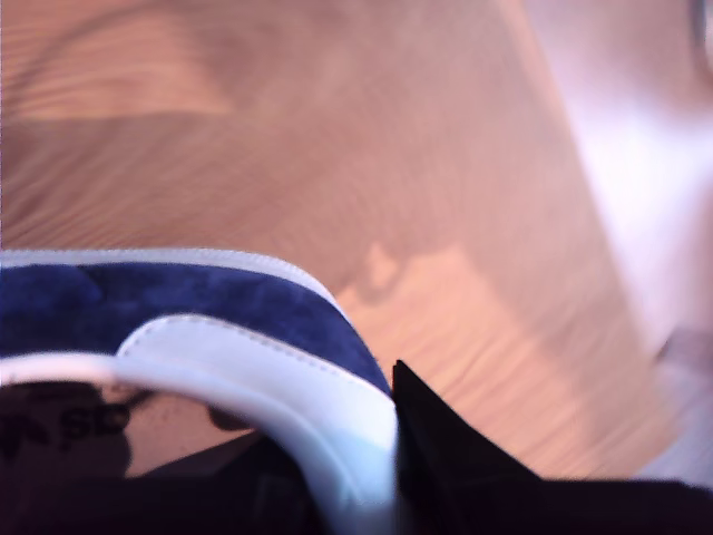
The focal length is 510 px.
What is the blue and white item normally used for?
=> It is worn on a foot for walking and protection.
What depth would a depth sensor at the camera report for the point at (446, 167)?
=> ~9.6 inches
Estimate depth: the surface at (501, 382).
=> ~10.2 inches
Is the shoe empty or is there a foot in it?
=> empty
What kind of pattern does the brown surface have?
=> wood grain
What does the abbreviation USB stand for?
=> Universal Serial Bus
Of the two, the surface at (679, 77) and the surface at (18, 203), which one is farther back?
=> The surface at (679, 77)
